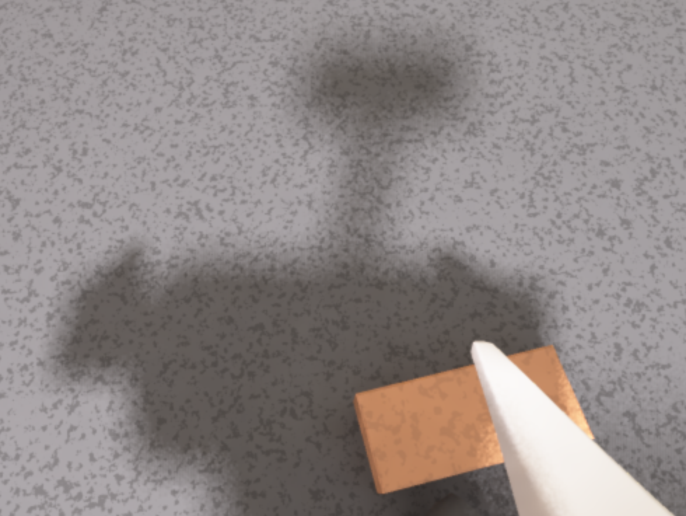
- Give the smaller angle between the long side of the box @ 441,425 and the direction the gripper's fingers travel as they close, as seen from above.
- 14 degrees
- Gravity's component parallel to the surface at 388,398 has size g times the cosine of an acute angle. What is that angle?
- 90 degrees
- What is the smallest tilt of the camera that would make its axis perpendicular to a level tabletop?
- 23 degrees
